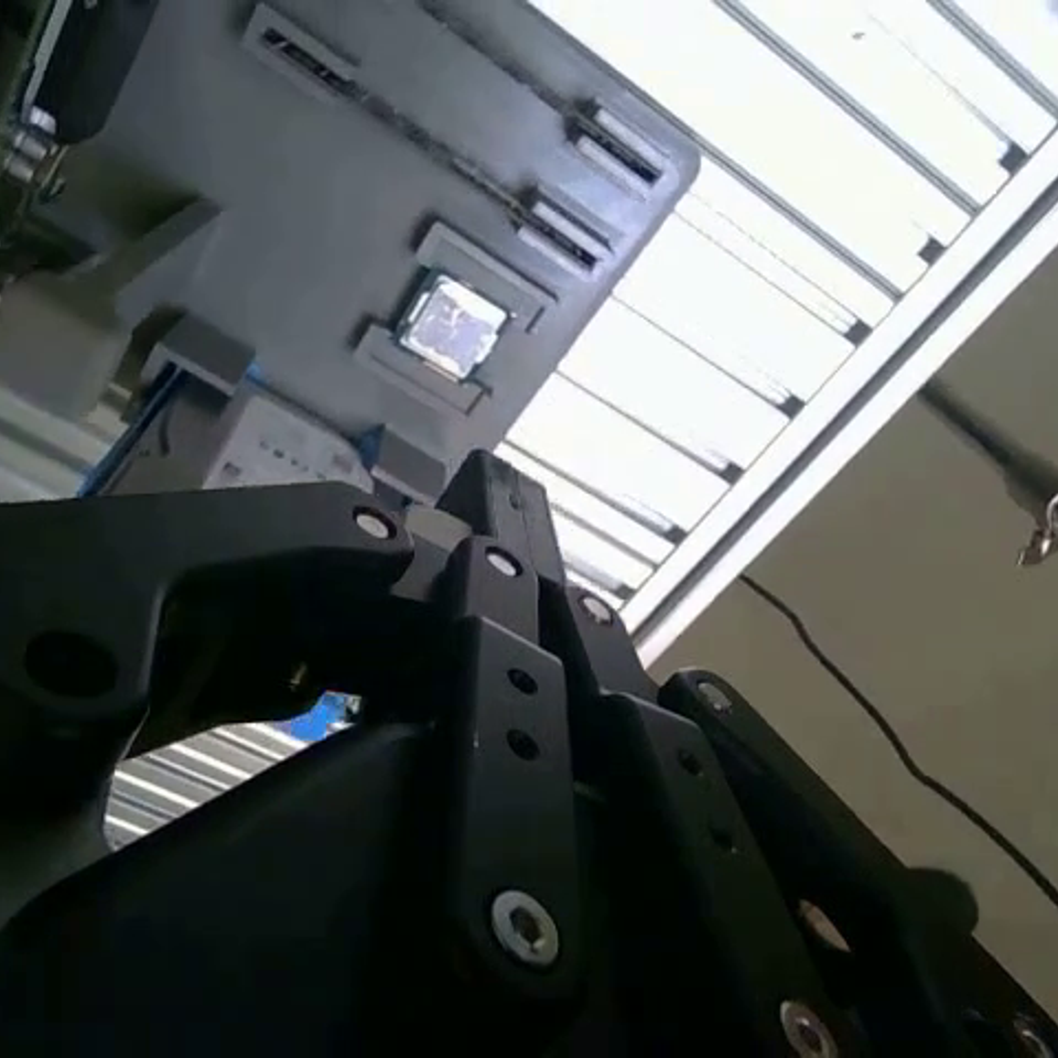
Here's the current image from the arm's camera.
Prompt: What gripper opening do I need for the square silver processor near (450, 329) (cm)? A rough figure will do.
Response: 3 centimeters

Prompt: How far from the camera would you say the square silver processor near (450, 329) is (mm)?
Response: 340 millimeters

